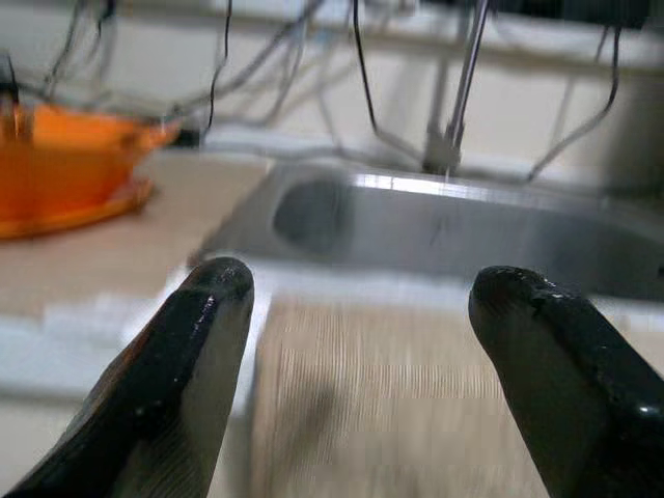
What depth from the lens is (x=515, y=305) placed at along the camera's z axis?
0.08m

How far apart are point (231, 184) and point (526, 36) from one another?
0.49 meters

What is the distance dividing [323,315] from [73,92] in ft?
2.22

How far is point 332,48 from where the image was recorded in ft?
2.12

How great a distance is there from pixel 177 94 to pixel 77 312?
1.838 feet

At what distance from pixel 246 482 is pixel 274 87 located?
58.3 cm

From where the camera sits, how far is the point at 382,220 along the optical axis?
2.080 feet

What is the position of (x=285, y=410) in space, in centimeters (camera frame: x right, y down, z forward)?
(-2.0, 7.0, 17.6)

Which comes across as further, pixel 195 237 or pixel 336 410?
pixel 195 237

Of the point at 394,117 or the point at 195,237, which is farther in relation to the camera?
the point at 394,117

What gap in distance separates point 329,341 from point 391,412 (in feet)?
0.13

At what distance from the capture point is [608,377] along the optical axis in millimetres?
61

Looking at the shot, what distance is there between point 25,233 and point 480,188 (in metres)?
0.56

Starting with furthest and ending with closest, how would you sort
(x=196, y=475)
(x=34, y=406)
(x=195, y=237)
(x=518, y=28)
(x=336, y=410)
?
(x=518, y=28) → (x=195, y=237) → (x=34, y=406) → (x=336, y=410) → (x=196, y=475)

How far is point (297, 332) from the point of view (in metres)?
0.19

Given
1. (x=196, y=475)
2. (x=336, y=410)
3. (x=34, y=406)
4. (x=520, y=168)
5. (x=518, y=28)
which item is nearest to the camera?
(x=196, y=475)

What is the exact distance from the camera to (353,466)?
0.18m

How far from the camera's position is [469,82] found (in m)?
0.60

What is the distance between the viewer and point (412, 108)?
683 mm

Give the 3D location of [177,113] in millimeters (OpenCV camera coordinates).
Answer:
(-246, -208, 663)

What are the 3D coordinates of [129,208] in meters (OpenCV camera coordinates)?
(-0.153, -0.028, 0.313)

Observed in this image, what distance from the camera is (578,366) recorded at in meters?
0.06

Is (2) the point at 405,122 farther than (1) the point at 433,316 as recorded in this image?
Yes
